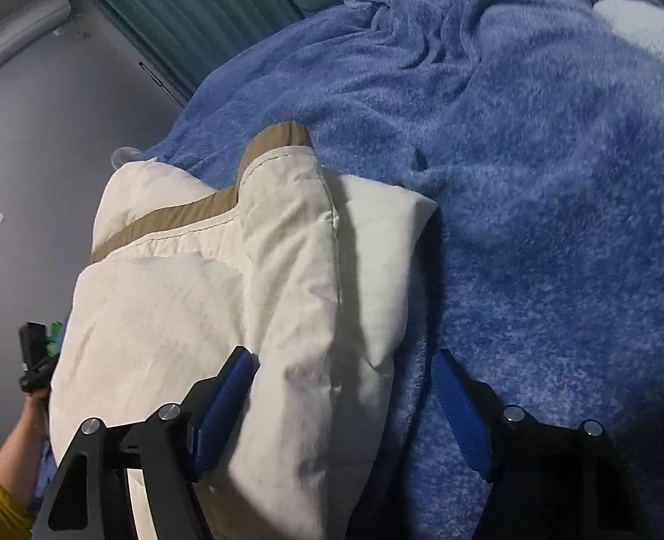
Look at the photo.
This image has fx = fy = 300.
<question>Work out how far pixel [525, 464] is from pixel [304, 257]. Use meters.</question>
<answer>0.10</answer>
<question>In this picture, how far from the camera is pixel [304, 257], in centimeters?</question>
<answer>12</answer>
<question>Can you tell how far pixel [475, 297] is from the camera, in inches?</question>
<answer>5</answer>
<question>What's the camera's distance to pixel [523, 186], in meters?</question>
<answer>0.12</answer>
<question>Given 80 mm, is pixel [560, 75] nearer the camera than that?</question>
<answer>No.</answer>
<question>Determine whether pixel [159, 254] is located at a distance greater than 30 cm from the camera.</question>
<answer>No.</answer>
